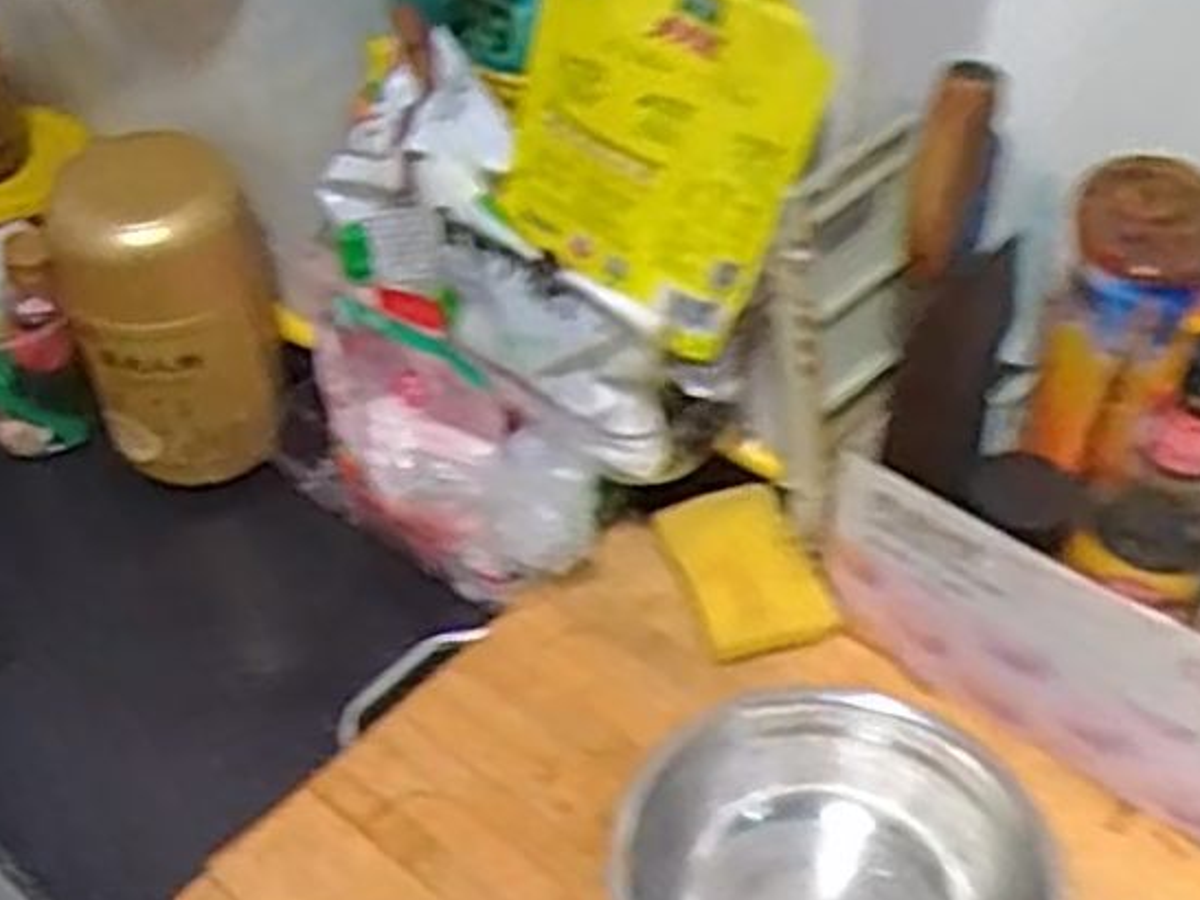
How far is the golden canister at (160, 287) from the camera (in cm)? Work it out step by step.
Edges: (122, 135), (218, 485)
Actual span: about 21.2 cm
Span in the image = sqrt((218 - 122)^2 + (485 - 135)^2) = 363 px
Focal length: about 1440 px
Distance from the camera = focal length * actual span / span in the image = 1440 * 21.2 / 363 = 84.1 cm
